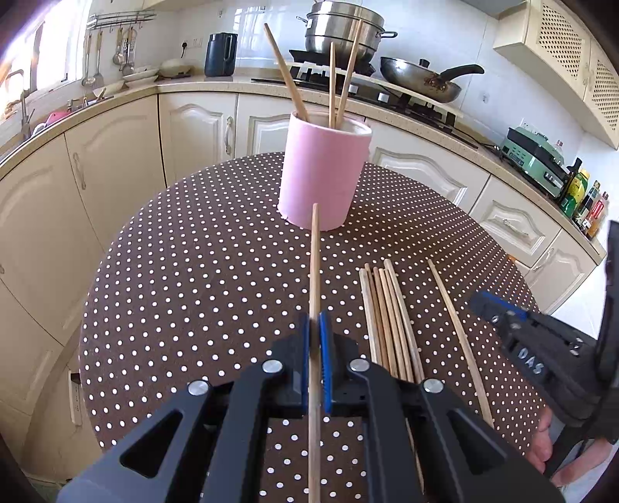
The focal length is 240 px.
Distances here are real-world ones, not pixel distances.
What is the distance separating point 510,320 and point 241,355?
0.201 meters

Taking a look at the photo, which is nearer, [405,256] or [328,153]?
[328,153]

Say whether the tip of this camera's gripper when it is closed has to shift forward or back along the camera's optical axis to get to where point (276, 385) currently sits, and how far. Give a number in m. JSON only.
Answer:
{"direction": "back", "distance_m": 0.059}

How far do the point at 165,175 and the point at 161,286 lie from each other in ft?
3.372

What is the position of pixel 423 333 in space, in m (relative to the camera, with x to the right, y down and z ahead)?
(0.098, 0.066, 0.187)

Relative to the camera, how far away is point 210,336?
0.153 metres

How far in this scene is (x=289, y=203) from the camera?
24.3 cm

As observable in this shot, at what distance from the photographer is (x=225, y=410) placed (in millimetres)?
62

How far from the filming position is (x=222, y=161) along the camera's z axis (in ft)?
2.623

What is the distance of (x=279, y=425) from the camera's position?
121 mm

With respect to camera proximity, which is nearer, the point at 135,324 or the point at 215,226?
the point at 135,324

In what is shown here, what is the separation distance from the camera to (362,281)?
0.213 metres

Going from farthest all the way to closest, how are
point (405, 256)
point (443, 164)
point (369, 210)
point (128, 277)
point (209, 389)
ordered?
1. point (443, 164)
2. point (369, 210)
3. point (405, 256)
4. point (128, 277)
5. point (209, 389)

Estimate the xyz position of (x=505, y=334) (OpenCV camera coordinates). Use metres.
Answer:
(0.148, 0.058, 0.131)

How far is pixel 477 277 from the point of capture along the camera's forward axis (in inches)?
10.14

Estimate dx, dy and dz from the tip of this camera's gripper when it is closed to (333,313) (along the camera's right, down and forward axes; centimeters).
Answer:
(1.8, 0.9, 5.7)

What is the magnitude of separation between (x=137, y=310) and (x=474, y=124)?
1.386m

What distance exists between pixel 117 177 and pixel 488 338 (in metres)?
1.113

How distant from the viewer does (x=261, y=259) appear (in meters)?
0.212

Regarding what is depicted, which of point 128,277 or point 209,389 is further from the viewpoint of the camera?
point 128,277

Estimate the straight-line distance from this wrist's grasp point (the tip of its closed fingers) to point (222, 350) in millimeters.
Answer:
70

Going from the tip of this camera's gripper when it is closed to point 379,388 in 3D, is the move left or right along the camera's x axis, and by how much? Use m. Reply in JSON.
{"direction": "right", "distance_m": 0.022}

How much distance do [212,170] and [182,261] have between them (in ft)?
0.578

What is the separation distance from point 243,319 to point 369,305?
10.2 centimetres

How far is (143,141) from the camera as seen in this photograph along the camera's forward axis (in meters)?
0.697

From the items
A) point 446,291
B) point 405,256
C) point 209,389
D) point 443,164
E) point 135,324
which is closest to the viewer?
point 209,389

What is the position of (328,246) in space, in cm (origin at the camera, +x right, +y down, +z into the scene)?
(1.7, -1.3, 24.1)
